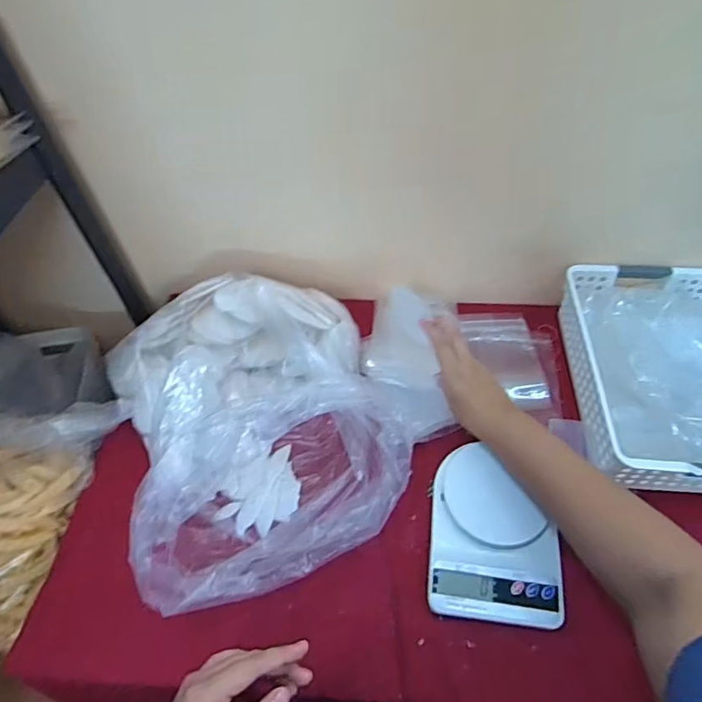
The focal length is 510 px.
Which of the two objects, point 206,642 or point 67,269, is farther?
point 67,269

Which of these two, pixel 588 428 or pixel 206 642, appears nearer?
pixel 206 642

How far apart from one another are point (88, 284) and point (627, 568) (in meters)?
0.875

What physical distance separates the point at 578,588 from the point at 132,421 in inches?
20.92

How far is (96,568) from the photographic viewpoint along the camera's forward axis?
559 millimetres

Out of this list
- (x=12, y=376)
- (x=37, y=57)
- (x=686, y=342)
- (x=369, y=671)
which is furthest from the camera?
(x=12, y=376)

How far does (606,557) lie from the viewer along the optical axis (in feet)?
1.443

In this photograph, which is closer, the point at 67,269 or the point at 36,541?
the point at 36,541

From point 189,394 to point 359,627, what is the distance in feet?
0.957

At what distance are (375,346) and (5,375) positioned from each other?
0.593 meters

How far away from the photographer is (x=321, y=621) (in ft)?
1.706

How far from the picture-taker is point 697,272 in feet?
2.274

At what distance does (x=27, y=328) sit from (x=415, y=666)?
76.8 centimetres

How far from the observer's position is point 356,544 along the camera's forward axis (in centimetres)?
53.2

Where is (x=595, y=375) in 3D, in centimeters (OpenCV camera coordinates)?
(28.7, 2.9, 59.1)

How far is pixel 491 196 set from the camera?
72.0cm

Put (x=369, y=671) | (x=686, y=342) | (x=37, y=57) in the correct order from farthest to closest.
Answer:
(x=686, y=342), (x=37, y=57), (x=369, y=671)

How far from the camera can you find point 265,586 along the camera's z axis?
0.508m

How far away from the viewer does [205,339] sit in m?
0.653

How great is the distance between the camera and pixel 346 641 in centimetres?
50.7

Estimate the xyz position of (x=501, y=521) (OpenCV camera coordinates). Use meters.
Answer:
(0.158, 0.179, 0.537)

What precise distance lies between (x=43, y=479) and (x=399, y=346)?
0.449 meters

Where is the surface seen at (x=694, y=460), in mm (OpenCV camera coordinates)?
(347, 110, 508)
